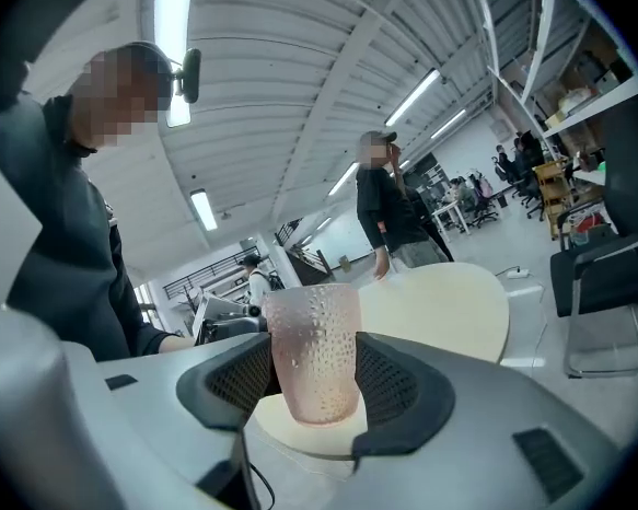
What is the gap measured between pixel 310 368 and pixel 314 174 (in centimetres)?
408.0

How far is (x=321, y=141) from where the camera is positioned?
2.652 metres

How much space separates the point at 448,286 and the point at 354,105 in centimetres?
295.5

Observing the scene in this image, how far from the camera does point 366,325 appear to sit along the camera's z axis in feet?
2.008

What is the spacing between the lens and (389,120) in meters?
2.230

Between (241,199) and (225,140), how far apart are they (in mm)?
1506

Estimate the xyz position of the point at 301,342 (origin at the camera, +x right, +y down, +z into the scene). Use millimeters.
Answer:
(-10, 53, 94)

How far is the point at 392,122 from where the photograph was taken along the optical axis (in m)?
2.249

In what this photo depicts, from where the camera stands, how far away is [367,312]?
2.384 ft

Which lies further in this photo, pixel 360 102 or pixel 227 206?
pixel 227 206

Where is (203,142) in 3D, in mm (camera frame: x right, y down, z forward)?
(-1388, -1349, 1487)

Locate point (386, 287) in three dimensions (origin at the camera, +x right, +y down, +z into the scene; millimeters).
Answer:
(385, 184, 894)

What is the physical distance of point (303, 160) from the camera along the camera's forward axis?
2643mm

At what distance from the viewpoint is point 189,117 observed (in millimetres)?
870

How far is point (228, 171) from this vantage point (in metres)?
2.190

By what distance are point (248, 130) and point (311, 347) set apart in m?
2.504

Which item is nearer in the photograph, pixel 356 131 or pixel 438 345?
pixel 438 345

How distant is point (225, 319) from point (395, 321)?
0.526 metres

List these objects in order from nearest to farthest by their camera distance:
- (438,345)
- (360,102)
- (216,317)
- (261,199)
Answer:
(216,317) < (438,345) < (360,102) < (261,199)

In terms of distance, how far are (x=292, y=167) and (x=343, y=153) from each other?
1306 mm

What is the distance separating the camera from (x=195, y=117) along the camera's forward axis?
1.141m

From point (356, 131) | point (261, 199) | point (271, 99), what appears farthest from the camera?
point (261, 199)

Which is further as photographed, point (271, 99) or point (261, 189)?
point (261, 189)
